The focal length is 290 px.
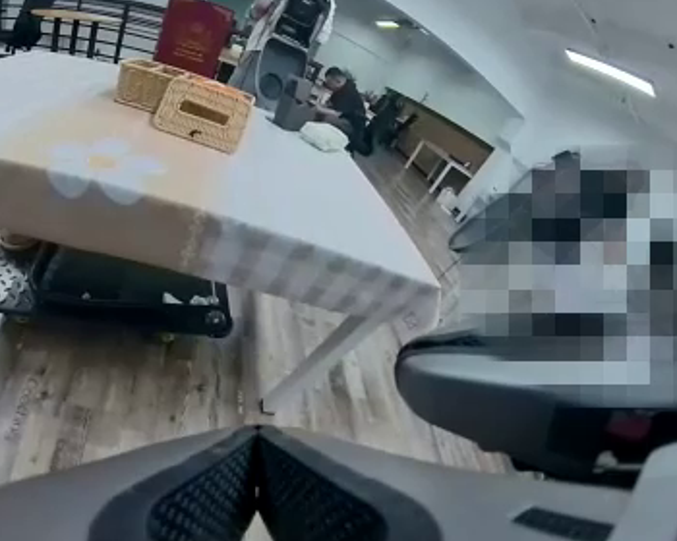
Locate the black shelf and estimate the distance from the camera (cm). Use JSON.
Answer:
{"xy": [95, 290], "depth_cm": 65.3}

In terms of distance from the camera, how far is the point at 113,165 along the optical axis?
302mm

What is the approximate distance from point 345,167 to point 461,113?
562.4 centimetres

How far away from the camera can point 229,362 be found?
961mm

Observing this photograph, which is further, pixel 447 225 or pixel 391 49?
pixel 391 49

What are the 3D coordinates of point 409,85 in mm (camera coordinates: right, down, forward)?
(1590, -3755, 5659)

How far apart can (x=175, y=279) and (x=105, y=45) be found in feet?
13.14

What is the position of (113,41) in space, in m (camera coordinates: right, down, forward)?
(-2.560, -2.986, 2.412)

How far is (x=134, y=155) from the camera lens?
346 mm

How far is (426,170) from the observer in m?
5.86

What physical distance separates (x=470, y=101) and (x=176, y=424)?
250.36 inches

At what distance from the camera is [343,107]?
2924 mm

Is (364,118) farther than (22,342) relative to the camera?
Yes

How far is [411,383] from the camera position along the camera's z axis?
107 mm

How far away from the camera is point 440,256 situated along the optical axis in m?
3.13

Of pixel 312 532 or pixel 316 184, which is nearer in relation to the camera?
pixel 312 532

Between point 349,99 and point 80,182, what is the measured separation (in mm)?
3172

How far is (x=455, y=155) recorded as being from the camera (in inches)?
214.59
